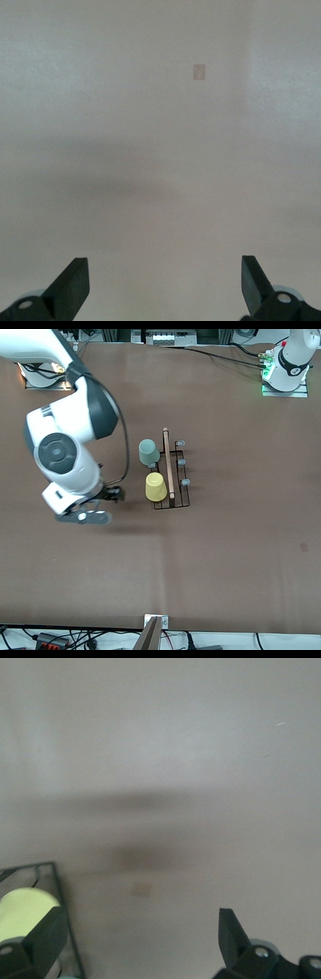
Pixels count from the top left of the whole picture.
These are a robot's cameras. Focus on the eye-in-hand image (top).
the surface at x=99, y=158 range from camera ... 57.8 centimetres
depth order the surface at x=202, y=39 vs the surface at x=125, y=189 - farther ... the surface at x=125, y=189
measured depth of the surface at x=129, y=73 ... 53.7 centimetres
lens-to-surface at x=61, y=107 distance ... 56.9 centimetres
the surface at x=8, y=64 distance from viewpoint ... 56.8 centimetres
